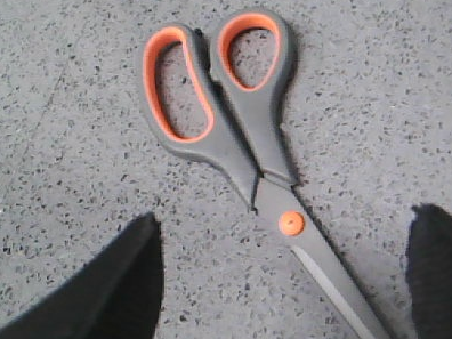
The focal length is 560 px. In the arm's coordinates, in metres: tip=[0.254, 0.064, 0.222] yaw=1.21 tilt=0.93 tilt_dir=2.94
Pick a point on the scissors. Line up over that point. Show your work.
Scissors: at (241, 140)
Spot straight below the gripper: (354, 334)
Gap right in the image ≈ -0.042 m
Gap up in the image ≈ 0.079 m
Image right, in the arm's axes = (cos(yaw), sin(yaw)) = (cos(1.21), sin(1.21)) = (0.353, 0.936)
Image up, in the arm's axes = (-sin(yaw), cos(yaw)) = (-0.936, 0.353)
Move = gap right · image right + gap up · image up = -0.042 · (0.353, 0.936) + 0.079 · (-0.936, 0.353) = (-0.089, -0.011) m
Goal = tip + move = (0.254, 0.064) + (-0.089, -0.011) = (0.165, 0.053) m
Distance to move = √((-0.089)² + (-0.011)²) = 0.090 m
Lined up already (within 0.02 m)? 0.090 ≥ 0.02, so no
